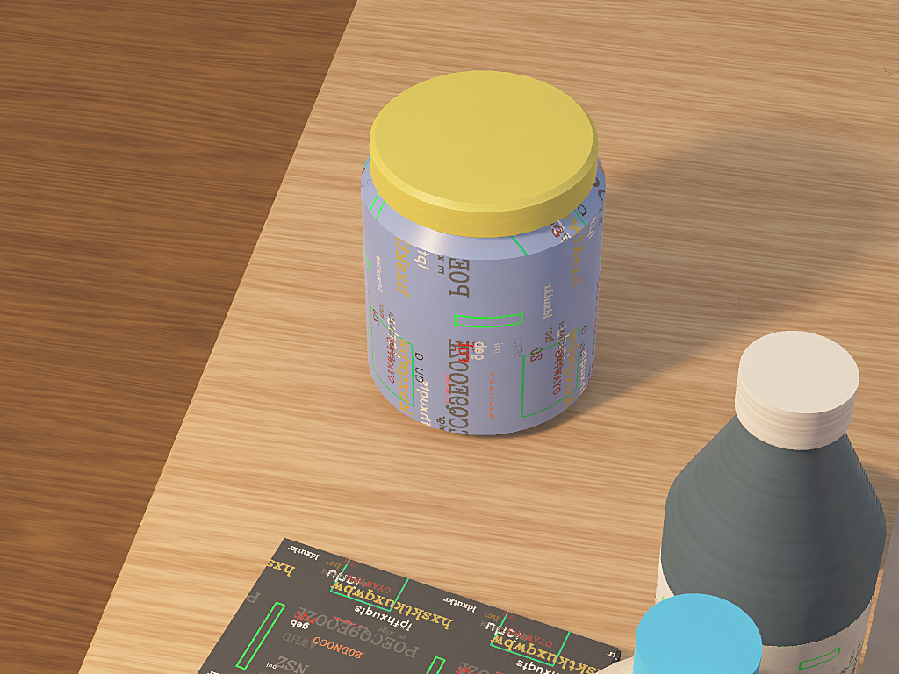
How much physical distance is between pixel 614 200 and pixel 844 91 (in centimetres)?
13.1

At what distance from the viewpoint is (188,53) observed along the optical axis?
7.385 ft

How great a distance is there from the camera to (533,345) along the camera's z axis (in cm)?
71.2

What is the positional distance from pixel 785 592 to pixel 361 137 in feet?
1.327

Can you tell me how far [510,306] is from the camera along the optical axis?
69.6 centimetres

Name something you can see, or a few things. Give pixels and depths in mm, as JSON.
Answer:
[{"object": "bottle", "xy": [782, 510], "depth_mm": 518}]

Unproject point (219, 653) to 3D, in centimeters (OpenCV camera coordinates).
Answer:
(-7.4, 10.1, 64.7)

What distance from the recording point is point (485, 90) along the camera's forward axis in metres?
0.716

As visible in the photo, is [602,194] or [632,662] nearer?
[632,662]

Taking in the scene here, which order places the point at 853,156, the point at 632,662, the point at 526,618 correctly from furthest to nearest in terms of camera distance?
the point at 853,156, the point at 526,618, the point at 632,662

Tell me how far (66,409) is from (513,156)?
4.004 ft

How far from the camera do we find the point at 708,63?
917 mm

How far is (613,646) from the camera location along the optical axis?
0.649 m

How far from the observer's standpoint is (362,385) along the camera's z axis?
2.510ft

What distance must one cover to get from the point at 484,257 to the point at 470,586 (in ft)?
0.372

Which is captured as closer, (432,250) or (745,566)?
(745,566)

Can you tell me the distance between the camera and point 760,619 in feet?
1.743

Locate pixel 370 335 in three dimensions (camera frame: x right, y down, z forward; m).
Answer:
(-0.029, 0.000, 0.745)
